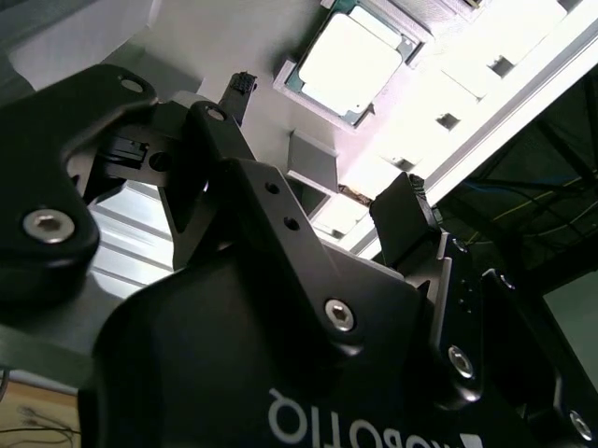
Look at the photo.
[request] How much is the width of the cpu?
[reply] About 45 millimeters
